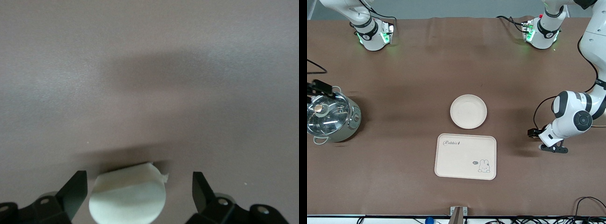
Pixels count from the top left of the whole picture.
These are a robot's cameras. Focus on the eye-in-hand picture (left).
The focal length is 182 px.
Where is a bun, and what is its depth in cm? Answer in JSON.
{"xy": [128, 198], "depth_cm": 14.3}
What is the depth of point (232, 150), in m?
0.184
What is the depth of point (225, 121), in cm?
17.7
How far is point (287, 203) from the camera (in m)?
0.203
